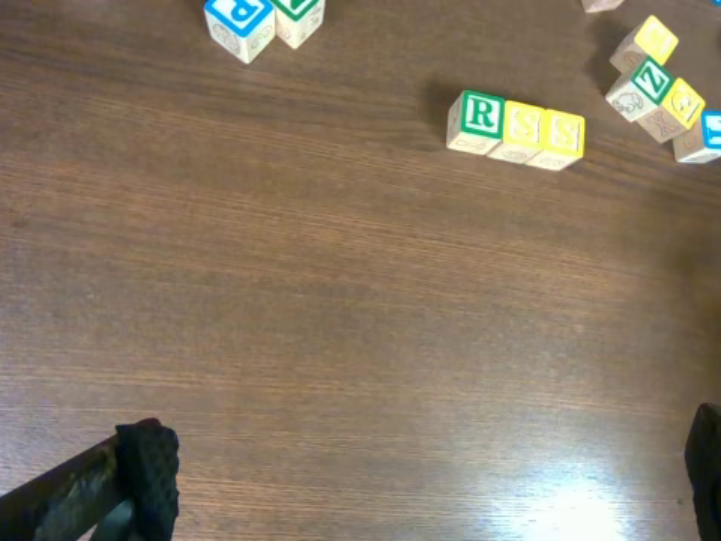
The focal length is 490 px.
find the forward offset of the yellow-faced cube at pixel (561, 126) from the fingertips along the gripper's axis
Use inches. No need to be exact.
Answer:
11 inches
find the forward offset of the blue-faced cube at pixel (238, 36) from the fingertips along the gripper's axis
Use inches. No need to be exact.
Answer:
10 inches
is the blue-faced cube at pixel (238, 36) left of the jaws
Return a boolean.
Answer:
true
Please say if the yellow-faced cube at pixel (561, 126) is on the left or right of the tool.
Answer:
right
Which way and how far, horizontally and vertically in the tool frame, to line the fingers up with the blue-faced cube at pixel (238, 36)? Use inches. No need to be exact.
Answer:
left: 4 inches, up: 3 inches
